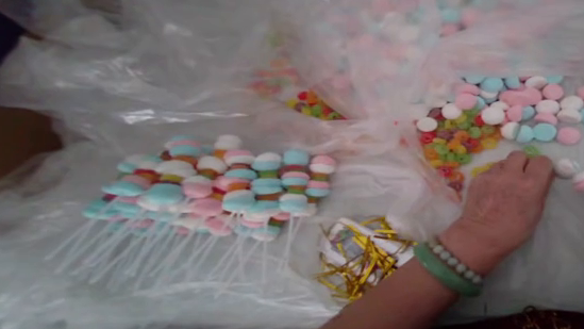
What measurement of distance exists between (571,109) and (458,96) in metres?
0.129

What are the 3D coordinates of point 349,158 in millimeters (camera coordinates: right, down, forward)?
(63, -8, 423)

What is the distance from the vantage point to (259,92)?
0.528 metres

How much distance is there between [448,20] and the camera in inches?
12.27

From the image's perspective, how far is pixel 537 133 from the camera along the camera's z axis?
0.985 ft

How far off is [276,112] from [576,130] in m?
0.345

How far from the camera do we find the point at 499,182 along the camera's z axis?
26.7 centimetres

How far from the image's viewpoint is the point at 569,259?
25.5 centimetres

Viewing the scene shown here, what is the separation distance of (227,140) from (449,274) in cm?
31.9

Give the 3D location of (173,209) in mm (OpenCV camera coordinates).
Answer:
(-107, 57, 447)

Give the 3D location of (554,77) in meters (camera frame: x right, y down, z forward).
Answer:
(0.276, -0.128, 0.301)

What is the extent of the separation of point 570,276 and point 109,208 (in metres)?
0.479

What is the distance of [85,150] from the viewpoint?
54.5 centimetres

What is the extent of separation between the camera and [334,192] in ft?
1.407

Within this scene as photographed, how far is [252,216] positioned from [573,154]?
14.14 inches

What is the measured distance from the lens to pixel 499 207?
0.265 meters

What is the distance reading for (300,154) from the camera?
0.434 metres
